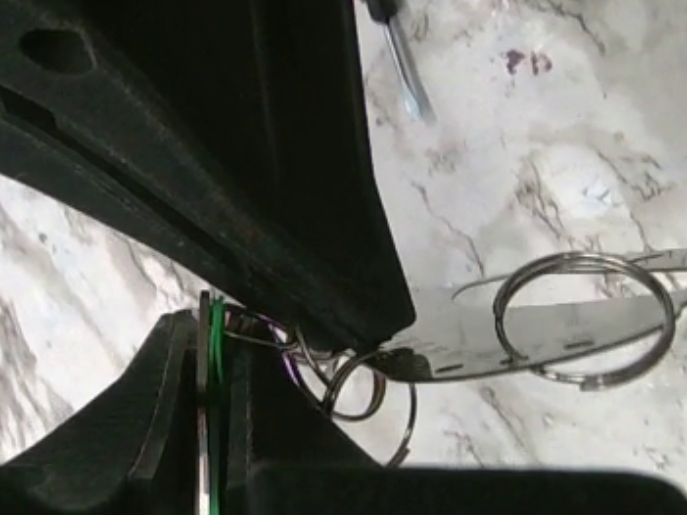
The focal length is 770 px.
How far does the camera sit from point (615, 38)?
12.61 inches

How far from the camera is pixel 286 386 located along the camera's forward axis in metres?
0.103

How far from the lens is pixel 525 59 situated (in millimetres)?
338

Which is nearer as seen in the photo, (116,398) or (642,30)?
(116,398)

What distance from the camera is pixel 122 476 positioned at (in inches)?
2.79

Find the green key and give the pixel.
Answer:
(212, 420)

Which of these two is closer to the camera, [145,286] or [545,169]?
[545,169]

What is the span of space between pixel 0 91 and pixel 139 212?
0.098ft

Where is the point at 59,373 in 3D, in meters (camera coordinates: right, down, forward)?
(-0.196, 0.080, 0.514)

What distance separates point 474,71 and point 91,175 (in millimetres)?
259

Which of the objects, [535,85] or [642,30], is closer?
[642,30]

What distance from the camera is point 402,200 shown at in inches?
14.76

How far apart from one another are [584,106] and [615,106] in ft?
0.040

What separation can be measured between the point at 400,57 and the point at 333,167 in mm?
241

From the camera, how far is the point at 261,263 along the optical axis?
0.129m

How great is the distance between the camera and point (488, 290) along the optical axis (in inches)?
14.18

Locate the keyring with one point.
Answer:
(365, 390)

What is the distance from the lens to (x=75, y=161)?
0.384ft

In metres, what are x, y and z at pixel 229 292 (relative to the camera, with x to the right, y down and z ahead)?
(-0.021, 0.006, 0.140)
